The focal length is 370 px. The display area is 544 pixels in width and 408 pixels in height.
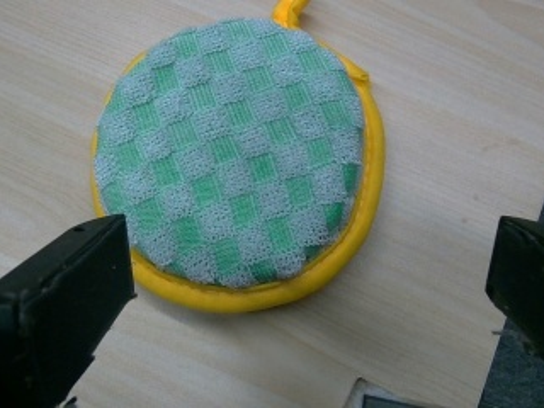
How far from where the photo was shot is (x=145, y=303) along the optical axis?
0.152 metres

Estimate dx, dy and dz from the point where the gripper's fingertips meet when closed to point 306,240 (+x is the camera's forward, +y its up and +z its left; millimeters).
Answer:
(16, -6, -2)

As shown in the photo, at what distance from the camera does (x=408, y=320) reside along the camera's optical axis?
0.146 metres

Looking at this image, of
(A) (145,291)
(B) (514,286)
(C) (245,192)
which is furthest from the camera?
(A) (145,291)

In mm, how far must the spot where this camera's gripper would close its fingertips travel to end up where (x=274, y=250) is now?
21

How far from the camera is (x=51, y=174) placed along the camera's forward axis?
0.554ft

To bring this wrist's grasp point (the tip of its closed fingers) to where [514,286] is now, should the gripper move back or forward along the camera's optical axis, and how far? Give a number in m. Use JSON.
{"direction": "back", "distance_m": 0.032}

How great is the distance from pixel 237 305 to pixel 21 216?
0.107 m

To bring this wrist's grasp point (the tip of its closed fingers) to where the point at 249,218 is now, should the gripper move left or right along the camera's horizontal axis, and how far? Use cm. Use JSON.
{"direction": "left", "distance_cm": 1.8}

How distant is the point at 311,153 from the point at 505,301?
0.075 metres

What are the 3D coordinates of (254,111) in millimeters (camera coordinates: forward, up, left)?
(138, 35, 7)

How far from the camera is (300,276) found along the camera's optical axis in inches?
5.37

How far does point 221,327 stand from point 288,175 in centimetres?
6.7

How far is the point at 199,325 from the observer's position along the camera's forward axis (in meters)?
0.149

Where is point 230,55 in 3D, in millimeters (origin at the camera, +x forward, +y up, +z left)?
(144, 58, 16)

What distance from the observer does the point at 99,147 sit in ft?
0.458

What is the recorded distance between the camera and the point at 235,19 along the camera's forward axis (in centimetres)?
15.0

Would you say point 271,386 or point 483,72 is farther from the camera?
point 483,72

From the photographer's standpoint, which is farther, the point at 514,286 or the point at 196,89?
the point at 196,89

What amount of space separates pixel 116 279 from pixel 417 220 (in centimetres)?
12.1

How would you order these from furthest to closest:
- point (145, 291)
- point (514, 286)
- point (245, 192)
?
1. point (145, 291)
2. point (245, 192)
3. point (514, 286)

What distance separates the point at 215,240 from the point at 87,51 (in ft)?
0.416

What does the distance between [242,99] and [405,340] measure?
113 millimetres

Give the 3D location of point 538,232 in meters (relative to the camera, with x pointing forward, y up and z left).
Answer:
(0.076, -0.006, -0.055)

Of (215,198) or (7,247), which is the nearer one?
(215,198)

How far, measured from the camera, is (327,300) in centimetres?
14.9

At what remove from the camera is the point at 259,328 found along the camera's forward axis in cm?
14.8
